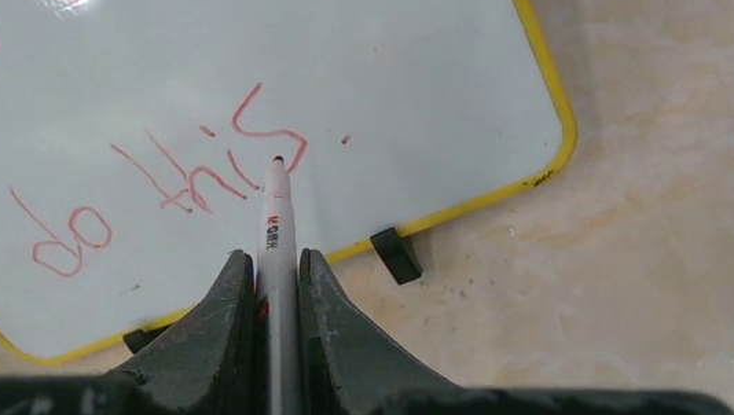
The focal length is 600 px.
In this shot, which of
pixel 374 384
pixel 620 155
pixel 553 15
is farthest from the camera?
pixel 553 15

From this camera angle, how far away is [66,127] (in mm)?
267

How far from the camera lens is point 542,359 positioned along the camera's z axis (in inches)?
11.39

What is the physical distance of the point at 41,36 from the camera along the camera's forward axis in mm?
242

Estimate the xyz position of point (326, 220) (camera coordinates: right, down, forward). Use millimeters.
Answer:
(-21, 6, 294)

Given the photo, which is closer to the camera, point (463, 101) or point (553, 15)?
point (463, 101)

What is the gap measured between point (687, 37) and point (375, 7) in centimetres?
17.0

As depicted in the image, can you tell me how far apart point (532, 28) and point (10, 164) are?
0.251 meters

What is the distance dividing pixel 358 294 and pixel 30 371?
0.249 m

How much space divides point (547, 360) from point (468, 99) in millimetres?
127

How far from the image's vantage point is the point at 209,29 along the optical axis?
24.1cm

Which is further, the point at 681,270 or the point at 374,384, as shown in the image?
the point at 681,270

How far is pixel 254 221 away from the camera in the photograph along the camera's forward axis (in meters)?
0.297

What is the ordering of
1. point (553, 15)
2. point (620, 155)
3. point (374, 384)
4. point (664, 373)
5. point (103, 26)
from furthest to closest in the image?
1. point (553, 15)
2. point (620, 155)
3. point (664, 373)
4. point (103, 26)
5. point (374, 384)

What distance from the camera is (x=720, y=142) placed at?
290mm

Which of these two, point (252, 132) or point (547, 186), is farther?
point (547, 186)

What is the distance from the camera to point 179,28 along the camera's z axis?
9.50 inches

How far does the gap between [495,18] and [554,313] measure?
141mm

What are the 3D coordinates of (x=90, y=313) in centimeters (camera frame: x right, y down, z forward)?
(-16.1, 6.2, 33.2)

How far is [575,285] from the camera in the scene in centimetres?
29.4

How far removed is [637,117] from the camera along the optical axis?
306 millimetres

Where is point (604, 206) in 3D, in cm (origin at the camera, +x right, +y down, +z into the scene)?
(11.2, -0.1, 29.9)
